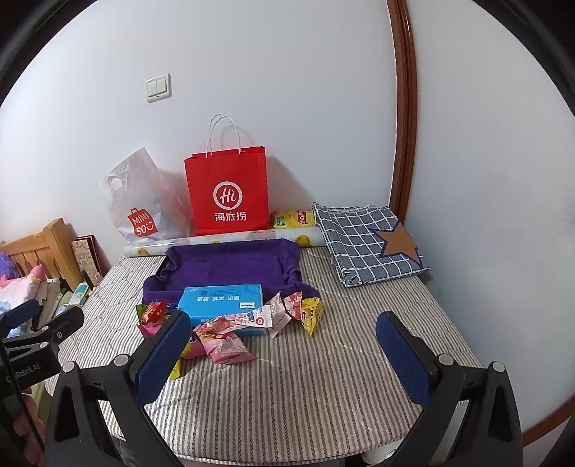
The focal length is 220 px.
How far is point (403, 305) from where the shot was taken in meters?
0.43

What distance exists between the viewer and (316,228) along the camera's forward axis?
2.099 feet

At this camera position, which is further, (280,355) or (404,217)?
(404,217)

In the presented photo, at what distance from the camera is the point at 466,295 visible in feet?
1.39

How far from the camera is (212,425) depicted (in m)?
0.22

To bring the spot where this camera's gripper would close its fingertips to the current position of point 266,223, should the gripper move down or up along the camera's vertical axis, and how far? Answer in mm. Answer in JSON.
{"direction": "up", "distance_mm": 111}

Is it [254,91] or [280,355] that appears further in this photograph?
[254,91]

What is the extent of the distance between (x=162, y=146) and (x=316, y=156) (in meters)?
0.51

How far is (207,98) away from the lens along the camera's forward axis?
1.726 ft

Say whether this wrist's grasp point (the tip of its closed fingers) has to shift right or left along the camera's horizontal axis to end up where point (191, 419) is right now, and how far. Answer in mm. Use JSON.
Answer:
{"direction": "left", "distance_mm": 134}

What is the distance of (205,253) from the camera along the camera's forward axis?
59.5cm

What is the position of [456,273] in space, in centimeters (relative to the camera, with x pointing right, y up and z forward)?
(47.3, -6.5, 46.9)

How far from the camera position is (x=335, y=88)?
0.54 metres

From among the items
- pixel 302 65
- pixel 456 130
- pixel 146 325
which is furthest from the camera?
pixel 302 65

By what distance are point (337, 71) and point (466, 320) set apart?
0.81 m

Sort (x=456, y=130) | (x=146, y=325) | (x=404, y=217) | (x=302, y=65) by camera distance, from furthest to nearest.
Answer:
(x=404, y=217) > (x=302, y=65) > (x=456, y=130) > (x=146, y=325)

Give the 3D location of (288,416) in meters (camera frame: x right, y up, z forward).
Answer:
(0.007, -0.234, 0.244)

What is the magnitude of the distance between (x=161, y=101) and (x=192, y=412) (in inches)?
31.42

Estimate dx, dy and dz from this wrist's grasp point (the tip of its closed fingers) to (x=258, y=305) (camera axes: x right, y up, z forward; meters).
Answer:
(-0.044, -0.058, 0.238)

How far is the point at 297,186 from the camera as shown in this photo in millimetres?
710

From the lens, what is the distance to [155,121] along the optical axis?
53.5cm

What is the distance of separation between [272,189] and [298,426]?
651 millimetres

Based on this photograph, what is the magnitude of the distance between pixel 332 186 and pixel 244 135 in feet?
1.10

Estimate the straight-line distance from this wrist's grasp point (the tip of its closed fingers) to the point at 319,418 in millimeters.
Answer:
235

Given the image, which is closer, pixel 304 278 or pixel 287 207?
pixel 304 278

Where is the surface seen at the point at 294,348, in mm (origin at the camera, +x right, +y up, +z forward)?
(17, -170, 350)

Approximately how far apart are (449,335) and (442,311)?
0.08 m
